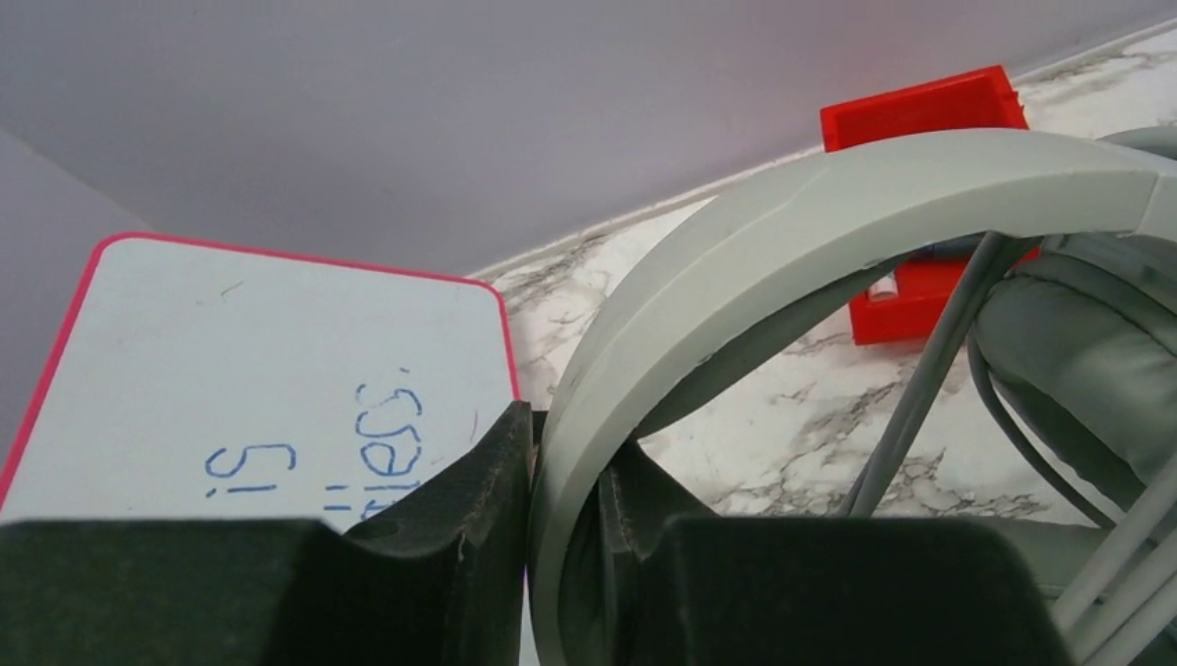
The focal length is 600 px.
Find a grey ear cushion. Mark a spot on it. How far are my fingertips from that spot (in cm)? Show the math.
Where the fingertips would meet: pixel (564, 416), depth ≈ 14.9 cm
Grey ear cushion: pixel (1076, 336), depth ≈ 13.1 cm
Ahead = object depth - fingertip depth = 13.1 - 14.9 = -1.8 cm
Right of the fingertips ≈ 11.4 cm
Down from the fingertips ≈ -2.0 cm
Total distance = sqrt(ahead^2 + right^2 + down^2) = sqrt((-1.8)^2 + 11.4^2 + (-2.0)^2) = 11.7 cm
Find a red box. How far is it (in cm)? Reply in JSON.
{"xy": [966, 100], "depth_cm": 42.3}
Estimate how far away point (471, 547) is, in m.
0.064
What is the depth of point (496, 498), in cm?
8.6
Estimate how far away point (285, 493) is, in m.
0.368
